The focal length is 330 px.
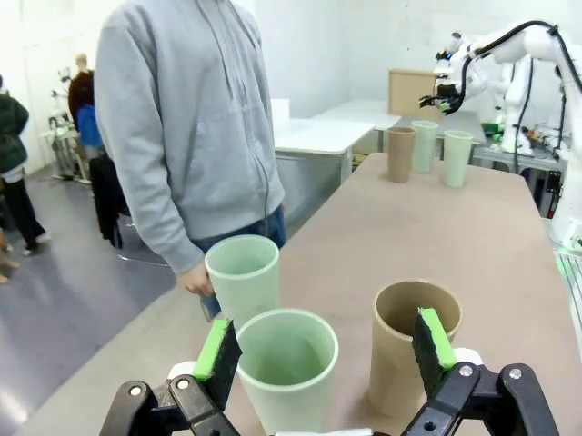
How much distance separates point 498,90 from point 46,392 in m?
3.738

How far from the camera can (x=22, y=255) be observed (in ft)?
7.729

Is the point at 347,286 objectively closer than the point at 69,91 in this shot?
Yes

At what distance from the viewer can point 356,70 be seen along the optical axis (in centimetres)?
351.6

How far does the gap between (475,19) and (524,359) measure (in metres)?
3.776

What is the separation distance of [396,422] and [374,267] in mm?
321

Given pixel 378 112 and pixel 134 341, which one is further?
pixel 378 112

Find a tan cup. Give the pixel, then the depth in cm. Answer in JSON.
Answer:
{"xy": [393, 369], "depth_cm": 28.9}

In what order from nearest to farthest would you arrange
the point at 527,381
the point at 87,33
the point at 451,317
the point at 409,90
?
the point at 527,381 < the point at 451,317 < the point at 409,90 < the point at 87,33

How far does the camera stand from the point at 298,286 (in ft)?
1.889

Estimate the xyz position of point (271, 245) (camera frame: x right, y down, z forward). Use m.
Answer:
(-0.025, 0.027, 0.399)

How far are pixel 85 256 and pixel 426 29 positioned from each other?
13.254 ft

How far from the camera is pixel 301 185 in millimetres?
2736

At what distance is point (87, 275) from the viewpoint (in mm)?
2097

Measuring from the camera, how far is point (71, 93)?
280.0 centimetres

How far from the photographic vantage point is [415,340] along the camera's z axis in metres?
0.127

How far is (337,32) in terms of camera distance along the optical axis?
3.144m

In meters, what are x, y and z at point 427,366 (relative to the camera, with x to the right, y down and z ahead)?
(0.049, 0.051, 0.104)

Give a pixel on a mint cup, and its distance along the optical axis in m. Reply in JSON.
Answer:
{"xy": [285, 368], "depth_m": 0.314}
